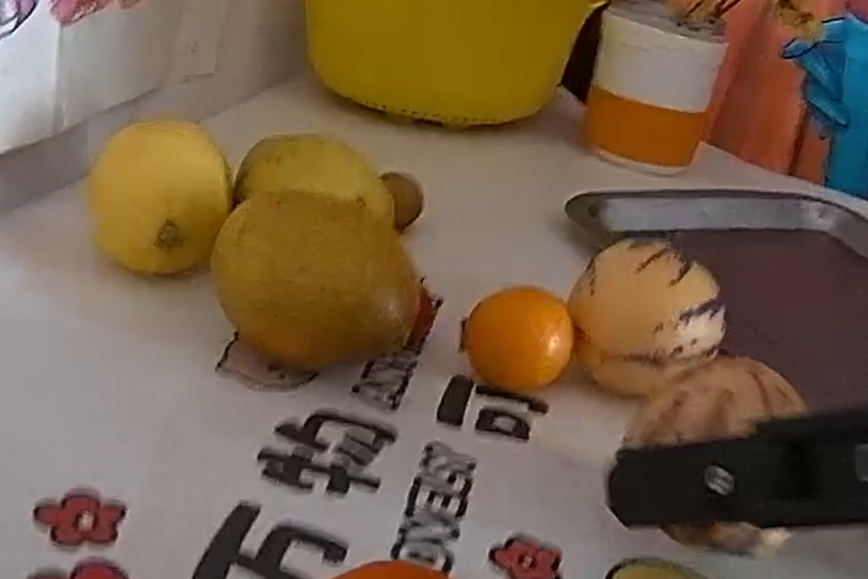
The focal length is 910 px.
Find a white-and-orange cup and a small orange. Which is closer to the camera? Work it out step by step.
White-and-orange cup: pixel (652, 87), depth ≈ 51.5 cm
Small orange: pixel (515, 331), depth ≈ 27.2 cm
Depths: 27.2 < 51.5
Closer to the camera: small orange
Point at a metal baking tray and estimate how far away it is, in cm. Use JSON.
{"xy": [829, 298], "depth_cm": 39.7}
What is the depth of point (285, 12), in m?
0.57
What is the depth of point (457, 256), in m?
0.38
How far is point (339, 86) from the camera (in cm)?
53.7
